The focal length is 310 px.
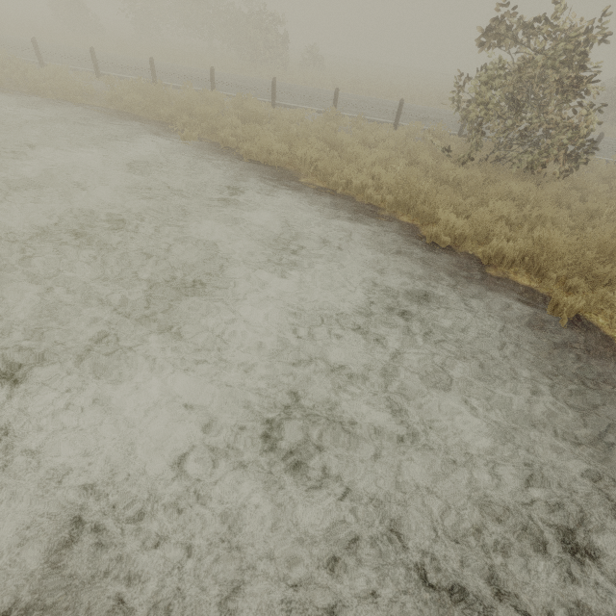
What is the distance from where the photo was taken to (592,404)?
139 inches

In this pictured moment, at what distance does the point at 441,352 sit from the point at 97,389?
3883 millimetres

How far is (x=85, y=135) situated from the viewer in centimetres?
848

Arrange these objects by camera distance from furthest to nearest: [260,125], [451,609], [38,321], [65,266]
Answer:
[260,125]
[65,266]
[38,321]
[451,609]

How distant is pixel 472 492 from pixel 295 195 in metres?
6.17

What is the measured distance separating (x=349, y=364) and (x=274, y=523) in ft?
5.82

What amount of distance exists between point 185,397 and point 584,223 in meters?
8.53

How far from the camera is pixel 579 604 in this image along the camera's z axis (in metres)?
2.23

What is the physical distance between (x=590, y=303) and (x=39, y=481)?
6.67 m

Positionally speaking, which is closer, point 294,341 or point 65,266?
point 294,341

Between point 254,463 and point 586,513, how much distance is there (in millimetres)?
2928

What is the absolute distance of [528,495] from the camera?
9.04 feet

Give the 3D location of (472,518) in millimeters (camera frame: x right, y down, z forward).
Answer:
(1373, 1759, 2576)

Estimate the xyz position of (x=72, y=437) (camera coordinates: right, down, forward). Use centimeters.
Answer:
(-207, 114, 271)

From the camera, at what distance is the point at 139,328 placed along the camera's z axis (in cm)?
372

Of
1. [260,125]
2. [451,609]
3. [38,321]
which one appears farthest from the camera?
[260,125]

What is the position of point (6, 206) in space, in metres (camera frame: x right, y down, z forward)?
(-5.30, -1.78, 5.41)

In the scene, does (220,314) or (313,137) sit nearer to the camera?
(220,314)

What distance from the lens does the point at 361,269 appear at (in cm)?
511

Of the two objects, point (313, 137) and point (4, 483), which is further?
point (313, 137)

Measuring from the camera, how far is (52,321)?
3.64m

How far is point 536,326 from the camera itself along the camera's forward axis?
4.41m

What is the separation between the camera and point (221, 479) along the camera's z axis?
2.59 m
